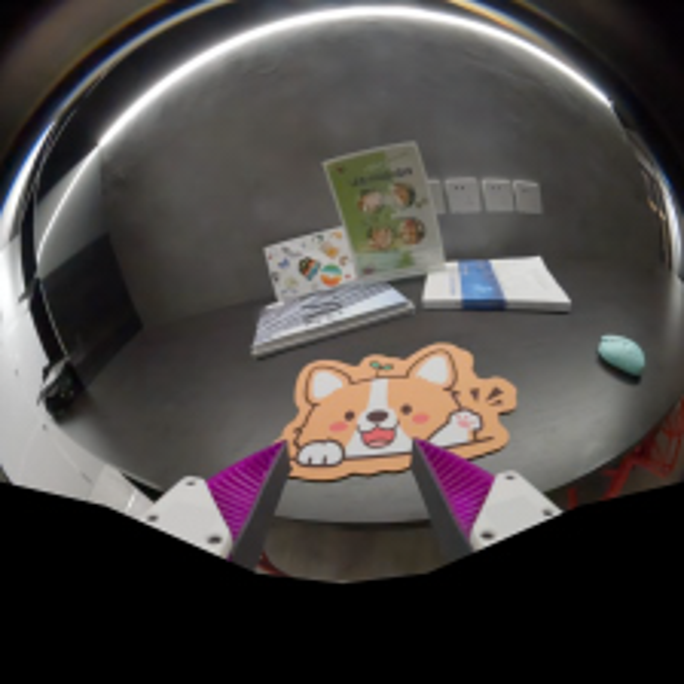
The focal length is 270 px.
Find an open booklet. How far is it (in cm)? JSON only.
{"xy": [325, 316], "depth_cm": 51.4}
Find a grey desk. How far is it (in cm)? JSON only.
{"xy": [184, 383], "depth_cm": 44.0}
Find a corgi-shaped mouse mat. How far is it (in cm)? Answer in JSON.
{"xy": [386, 398], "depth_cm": 30.2}
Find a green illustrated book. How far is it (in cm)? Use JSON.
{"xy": [380, 209], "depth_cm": 53.0}
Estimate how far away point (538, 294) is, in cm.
38.9
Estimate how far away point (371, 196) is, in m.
0.518
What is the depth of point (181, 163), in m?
0.544
